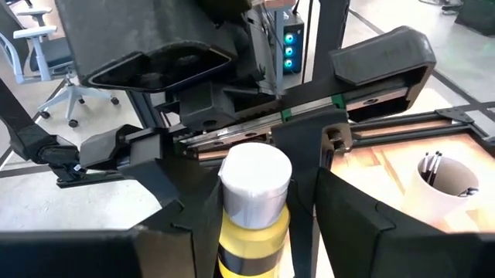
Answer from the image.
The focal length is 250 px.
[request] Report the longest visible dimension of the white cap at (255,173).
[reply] 32 millimeters
